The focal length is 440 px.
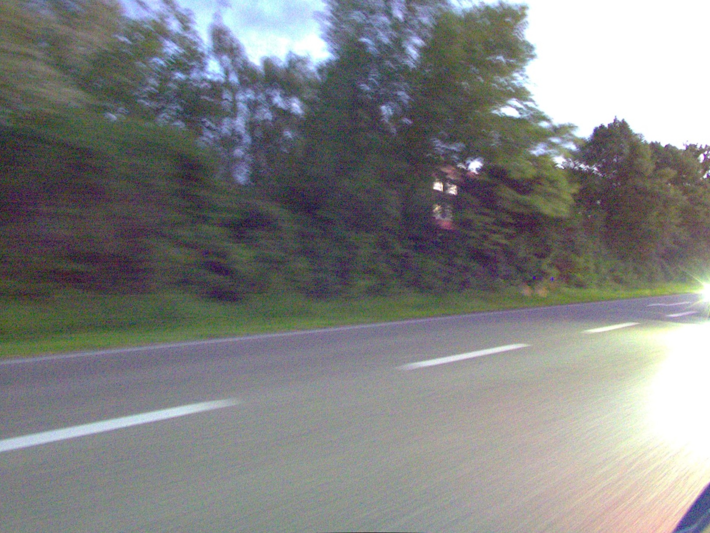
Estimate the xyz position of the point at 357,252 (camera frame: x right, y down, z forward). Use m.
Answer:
(0.09, -0.53, 16.77)

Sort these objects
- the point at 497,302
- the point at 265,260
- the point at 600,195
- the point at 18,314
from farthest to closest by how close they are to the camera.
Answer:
1. the point at 600,195
2. the point at 497,302
3. the point at 265,260
4. the point at 18,314

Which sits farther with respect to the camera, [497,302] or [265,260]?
[497,302]

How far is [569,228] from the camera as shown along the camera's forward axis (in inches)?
1132

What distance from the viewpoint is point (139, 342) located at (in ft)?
26.1

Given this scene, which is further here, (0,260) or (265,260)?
(265,260)

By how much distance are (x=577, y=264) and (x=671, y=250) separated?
21282 millimetres

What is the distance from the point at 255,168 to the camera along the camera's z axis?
3008cm

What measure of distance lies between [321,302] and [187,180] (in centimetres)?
503

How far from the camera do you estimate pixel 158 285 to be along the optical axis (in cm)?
1142

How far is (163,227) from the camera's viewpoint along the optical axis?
11.8 meters

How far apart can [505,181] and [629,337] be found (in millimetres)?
14471

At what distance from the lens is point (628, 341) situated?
868cm

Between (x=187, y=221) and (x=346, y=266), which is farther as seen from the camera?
(x=346, y=266)

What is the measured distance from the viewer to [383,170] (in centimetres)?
1704

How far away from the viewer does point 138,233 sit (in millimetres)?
11270

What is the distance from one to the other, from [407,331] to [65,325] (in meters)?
7.00

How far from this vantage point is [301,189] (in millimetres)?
15879

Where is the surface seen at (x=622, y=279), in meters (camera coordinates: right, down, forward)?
(20.13, 0.93, 32.35)

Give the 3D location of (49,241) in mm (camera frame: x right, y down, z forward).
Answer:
(-6728, -521, 10023)

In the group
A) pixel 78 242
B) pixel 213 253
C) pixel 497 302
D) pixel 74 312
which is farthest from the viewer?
pixel 497 302

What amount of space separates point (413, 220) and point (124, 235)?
12018 mm

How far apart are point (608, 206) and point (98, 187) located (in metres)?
35.2
